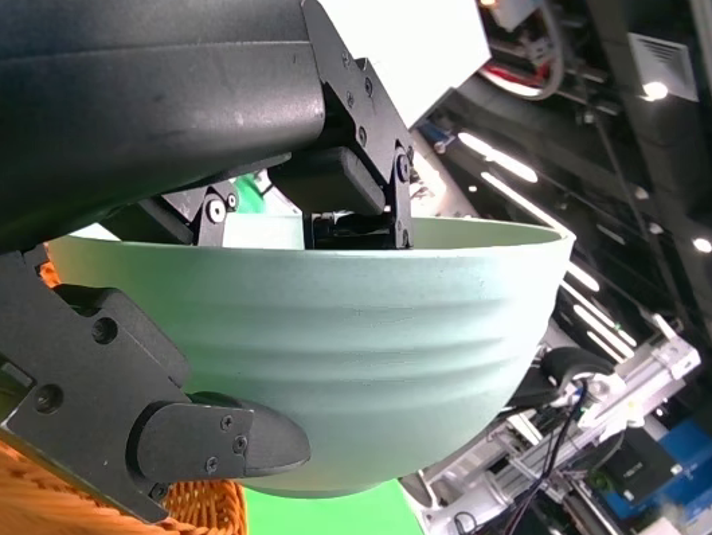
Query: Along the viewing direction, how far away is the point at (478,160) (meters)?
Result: 6.47
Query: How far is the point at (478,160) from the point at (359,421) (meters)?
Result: 6.63
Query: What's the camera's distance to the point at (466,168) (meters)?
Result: 6.52
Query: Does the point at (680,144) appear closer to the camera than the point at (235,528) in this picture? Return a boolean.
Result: False
